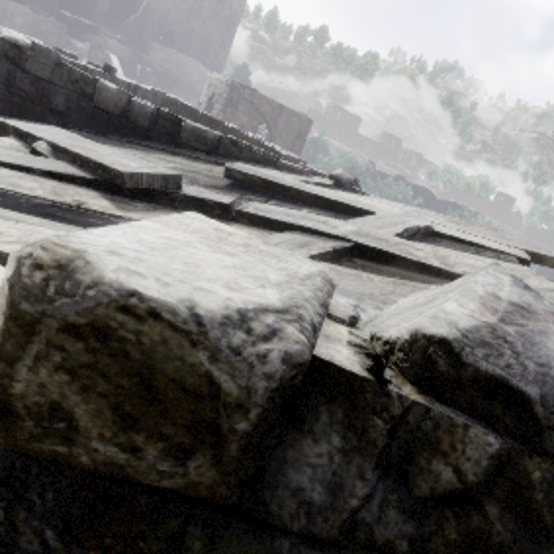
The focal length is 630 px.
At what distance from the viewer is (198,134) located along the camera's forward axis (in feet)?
35.9

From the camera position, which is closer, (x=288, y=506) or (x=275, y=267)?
(x=288, y=506)

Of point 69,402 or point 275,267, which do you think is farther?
point 275,267

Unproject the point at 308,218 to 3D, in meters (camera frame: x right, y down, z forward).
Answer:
(0.39, -0.64, 7.39)

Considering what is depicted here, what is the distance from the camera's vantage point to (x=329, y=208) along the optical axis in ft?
29.6

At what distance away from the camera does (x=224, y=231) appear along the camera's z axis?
1607 mm

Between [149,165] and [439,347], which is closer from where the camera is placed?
[439,347]

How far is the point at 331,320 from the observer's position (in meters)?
1.35

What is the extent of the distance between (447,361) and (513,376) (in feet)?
0.43

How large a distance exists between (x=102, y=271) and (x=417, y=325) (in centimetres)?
54

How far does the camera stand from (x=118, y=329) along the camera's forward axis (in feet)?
3.33

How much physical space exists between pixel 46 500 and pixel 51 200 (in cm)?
595

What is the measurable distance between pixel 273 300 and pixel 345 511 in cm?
41

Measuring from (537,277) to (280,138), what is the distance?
38.9 m

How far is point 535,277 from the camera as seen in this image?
7.39 m

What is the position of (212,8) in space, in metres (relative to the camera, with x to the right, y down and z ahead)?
(-6.78, -31.35, 84.12)

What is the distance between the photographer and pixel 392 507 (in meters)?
1.10

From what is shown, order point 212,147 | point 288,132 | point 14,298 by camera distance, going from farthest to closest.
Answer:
point 288,132 → point 212,147 → point 14,298

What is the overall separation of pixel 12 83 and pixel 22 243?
7.43 meters

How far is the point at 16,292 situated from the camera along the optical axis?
1.02 meters

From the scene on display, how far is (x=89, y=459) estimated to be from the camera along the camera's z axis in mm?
1076

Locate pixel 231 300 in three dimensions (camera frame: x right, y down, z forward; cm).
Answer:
(-7, 4, 105)

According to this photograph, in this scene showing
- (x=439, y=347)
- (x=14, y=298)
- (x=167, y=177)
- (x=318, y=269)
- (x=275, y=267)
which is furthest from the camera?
(x=167, y=177)
